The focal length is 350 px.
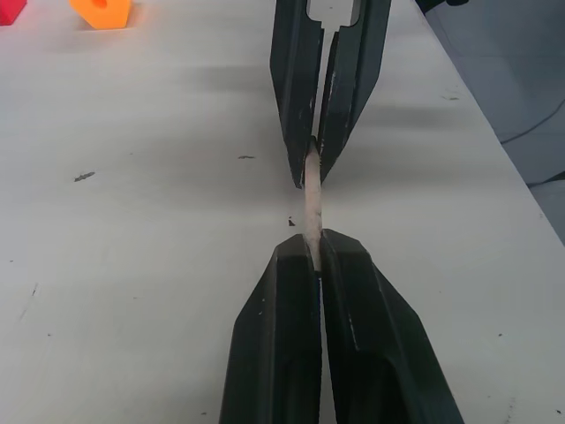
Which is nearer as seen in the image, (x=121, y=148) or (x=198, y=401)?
(x=198, y=401)

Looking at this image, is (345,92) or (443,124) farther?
(443,124)

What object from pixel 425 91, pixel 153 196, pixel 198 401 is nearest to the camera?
pixel 198 401

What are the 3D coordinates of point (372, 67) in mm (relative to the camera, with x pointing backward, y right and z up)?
(-103, 27, 43)

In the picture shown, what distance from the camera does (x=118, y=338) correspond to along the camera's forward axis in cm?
9.6

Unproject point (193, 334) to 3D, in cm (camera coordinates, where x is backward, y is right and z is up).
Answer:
(-9.5, -2.4, -3.4)

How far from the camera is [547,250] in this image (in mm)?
111

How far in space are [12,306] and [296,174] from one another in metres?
0.095

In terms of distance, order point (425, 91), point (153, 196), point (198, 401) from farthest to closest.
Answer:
point (425, 91) → point (153, 196) → point (198, 401)

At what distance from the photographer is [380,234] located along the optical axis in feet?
0.370

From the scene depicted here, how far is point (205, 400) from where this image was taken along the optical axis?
0.086m

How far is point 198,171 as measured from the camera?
130 millimetres

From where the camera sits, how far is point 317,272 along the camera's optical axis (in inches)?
3.22

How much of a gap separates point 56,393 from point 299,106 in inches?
4.01

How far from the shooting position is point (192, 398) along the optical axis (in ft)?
0.283

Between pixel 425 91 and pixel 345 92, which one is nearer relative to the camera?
pixel 345 92

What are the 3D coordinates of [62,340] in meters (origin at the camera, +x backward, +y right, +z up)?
(-0.096, -0.062, -0.037)

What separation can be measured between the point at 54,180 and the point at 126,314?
6.7 centimetres

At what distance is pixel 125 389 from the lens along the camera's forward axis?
8.8 centimetres

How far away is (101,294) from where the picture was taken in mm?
103

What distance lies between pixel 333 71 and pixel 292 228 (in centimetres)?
4.9

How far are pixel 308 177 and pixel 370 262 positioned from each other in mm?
44

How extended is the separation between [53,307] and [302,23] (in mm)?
110
